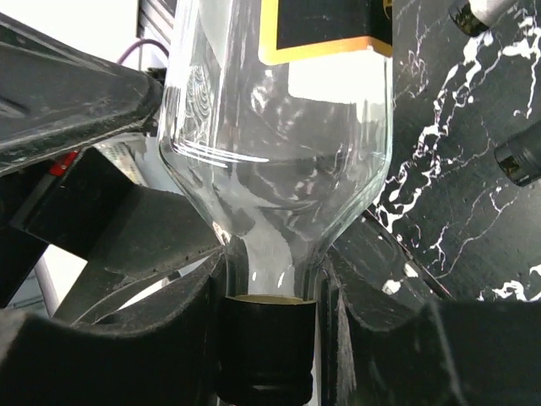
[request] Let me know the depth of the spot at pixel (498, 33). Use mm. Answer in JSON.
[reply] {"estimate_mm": 252}
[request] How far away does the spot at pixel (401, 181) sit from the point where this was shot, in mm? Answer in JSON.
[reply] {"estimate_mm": 341}
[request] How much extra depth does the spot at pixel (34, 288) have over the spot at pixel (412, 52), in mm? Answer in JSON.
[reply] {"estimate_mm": 1871}
